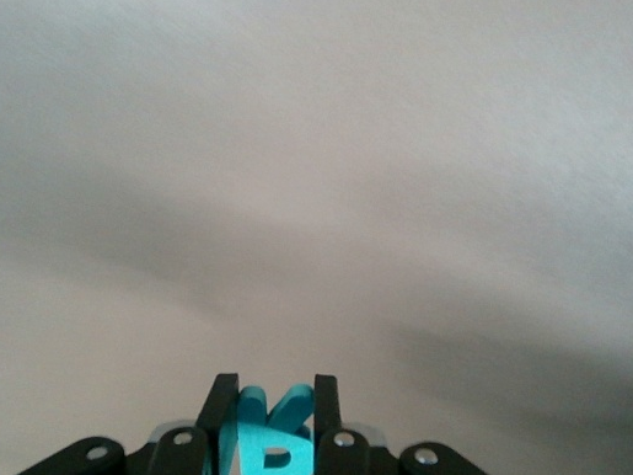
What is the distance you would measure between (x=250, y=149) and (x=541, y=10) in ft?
0.507

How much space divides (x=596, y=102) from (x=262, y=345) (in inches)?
8.57

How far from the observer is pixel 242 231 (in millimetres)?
263

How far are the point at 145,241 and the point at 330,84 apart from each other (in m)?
0.134

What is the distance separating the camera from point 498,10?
0.736 ft

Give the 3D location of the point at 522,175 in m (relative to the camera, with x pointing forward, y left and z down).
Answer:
(0.245, -0.106, -0.032)

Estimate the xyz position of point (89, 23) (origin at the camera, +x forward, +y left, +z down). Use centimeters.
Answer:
(23.7, 11.5, -10.8)

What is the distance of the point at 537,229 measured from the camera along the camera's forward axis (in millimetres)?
253

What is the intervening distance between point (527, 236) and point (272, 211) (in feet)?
0.449

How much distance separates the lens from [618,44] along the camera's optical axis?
225mm

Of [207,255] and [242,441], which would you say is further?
[207,255]

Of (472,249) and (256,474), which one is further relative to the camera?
(472,249)

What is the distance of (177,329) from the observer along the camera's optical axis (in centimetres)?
28.2

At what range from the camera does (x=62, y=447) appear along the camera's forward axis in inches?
12.31

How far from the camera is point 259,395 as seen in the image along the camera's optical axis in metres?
0.150

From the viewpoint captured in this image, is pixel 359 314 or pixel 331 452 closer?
pixel 331 452

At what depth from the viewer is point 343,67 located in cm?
23.5

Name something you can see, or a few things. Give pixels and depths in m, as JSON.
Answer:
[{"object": "teal letter", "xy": [272, 458], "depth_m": 0.153}]
